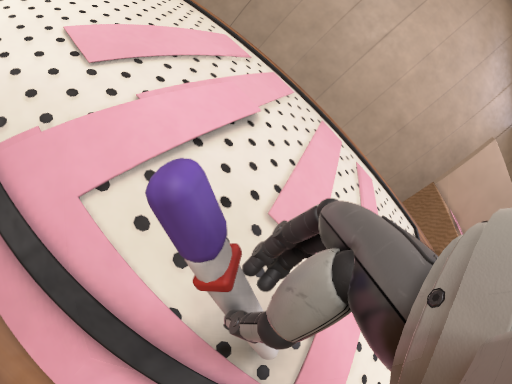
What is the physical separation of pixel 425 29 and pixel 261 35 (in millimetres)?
1426

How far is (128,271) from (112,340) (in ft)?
0.20

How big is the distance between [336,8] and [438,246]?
1.88 metres

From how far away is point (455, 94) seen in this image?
150.4cm

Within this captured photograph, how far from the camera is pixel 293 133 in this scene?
1.833 ft

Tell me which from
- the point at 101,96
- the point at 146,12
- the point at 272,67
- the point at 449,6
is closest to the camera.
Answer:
the point at 101,96

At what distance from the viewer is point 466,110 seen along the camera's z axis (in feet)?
5.00

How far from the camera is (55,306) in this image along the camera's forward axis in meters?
0.13

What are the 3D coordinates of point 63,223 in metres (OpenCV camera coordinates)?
(-0.163, 0.027, 0.161)

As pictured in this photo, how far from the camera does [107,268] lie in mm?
170

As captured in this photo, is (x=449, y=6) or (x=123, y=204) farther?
(x=449, y=6)

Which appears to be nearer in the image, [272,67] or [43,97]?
[43,97]

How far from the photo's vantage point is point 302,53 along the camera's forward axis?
184.0cm

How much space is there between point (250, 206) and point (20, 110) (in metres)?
0.32

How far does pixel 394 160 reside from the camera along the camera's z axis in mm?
2046

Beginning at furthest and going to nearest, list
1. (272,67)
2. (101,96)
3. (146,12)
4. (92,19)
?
1. (272,67)
2. (146,12)
3. (92,19)
4. (101,96)

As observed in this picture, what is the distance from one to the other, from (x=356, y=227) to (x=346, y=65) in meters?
2.13

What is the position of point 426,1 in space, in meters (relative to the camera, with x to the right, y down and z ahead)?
(1.371, -1.532, 1.196)

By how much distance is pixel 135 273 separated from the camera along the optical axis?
0.603 ft

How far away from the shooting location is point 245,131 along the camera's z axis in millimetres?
426

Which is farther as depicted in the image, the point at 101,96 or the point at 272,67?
the point at 272,67

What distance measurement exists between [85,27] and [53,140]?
282mm

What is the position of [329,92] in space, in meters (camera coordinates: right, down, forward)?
(0.640, -0.867, 1.949)
